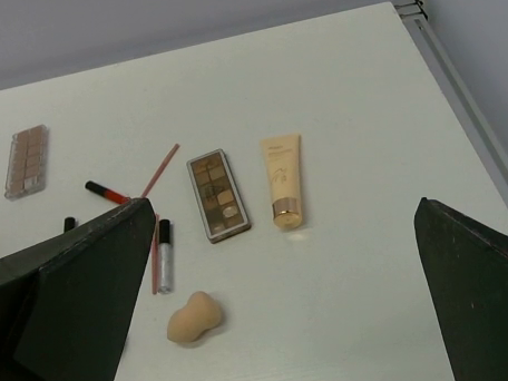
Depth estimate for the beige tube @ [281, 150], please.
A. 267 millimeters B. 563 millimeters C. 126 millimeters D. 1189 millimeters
B

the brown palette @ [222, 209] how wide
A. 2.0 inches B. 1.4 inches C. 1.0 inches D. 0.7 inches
A

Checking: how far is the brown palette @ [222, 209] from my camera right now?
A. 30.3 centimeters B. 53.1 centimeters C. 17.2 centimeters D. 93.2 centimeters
B

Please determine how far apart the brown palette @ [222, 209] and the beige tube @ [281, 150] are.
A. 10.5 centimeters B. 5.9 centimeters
A

